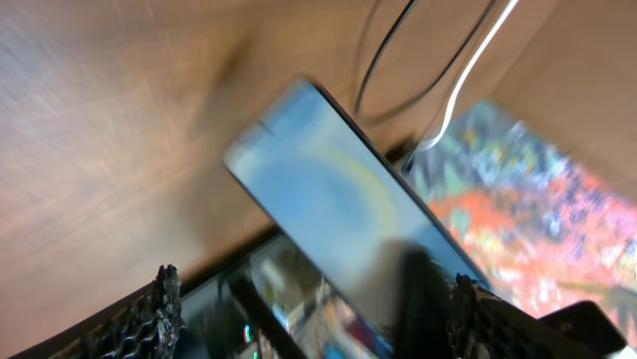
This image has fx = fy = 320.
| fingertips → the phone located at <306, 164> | 0.091 meters |
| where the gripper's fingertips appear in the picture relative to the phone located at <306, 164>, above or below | below |
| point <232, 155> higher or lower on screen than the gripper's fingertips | higher |
